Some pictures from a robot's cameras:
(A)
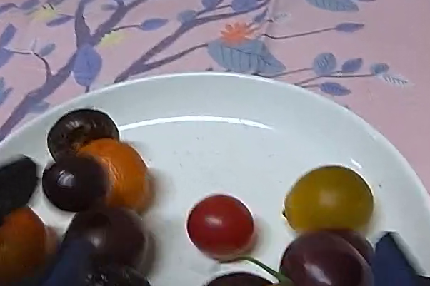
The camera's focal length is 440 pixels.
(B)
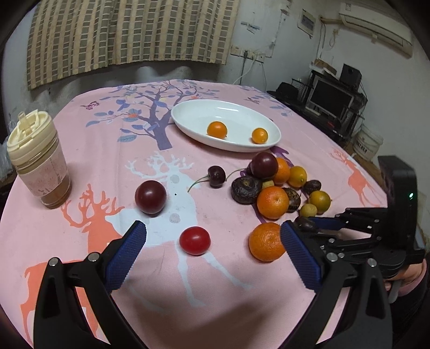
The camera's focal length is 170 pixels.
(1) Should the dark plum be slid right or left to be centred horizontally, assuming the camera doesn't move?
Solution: right
